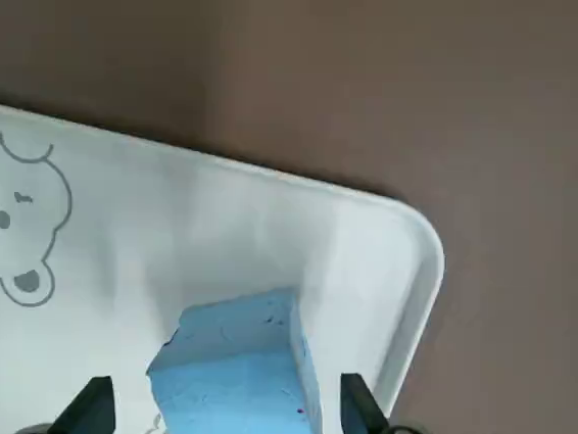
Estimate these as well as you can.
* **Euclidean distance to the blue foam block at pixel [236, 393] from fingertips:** 1.3 centimetres
